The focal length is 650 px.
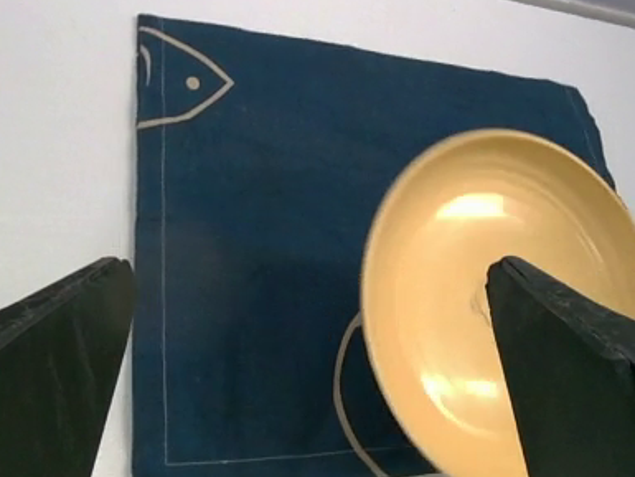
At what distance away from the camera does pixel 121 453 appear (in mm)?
374

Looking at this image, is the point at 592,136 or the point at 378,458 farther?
the point at 592,136

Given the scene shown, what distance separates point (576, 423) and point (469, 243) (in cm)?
27.5

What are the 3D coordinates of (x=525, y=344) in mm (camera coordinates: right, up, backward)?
(39, -20, -123)

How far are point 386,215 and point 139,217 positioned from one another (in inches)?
7.35

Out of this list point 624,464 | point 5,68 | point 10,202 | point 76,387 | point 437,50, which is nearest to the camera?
point 624,464

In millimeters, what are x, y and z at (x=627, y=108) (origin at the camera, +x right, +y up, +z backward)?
(345, 145, -695)

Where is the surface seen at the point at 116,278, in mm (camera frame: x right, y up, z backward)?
(-43, -8, -139)

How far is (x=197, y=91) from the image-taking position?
0.498 metres

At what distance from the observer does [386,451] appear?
1.401 feet

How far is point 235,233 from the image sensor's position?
0.457m

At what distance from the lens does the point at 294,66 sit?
1.790ft

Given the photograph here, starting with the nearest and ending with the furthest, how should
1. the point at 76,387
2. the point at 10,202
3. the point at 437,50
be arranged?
1. the point at 76,387
2. the point at 10,202
3. the point at 437,50

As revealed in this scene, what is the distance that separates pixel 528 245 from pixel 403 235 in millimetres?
87

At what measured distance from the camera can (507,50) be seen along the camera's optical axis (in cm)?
66.6

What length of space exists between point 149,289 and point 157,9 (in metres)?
0.248

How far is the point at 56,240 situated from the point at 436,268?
238mm

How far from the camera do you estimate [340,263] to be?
0.476 metres

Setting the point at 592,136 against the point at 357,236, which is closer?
the point at 357,236

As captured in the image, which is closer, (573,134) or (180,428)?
(180,428)

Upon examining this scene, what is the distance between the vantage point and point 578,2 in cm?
76.3

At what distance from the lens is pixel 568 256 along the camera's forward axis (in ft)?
1.269

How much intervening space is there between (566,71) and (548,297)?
0.648 m
